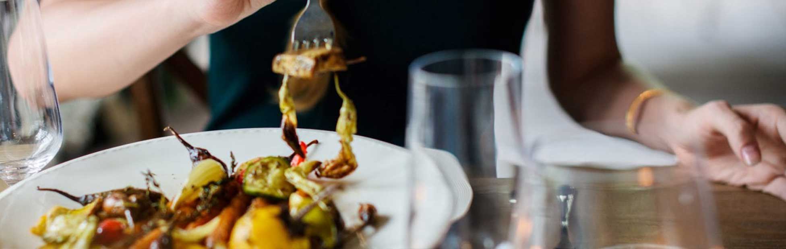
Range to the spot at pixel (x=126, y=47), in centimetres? 82.2cm
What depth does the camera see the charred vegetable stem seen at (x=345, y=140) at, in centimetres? 64.0cm
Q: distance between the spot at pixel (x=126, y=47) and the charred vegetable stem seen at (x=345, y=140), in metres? 0.270m
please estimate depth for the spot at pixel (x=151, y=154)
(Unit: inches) 26.7in
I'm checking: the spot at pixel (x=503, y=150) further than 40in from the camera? no
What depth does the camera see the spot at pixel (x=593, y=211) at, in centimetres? 47.2cm
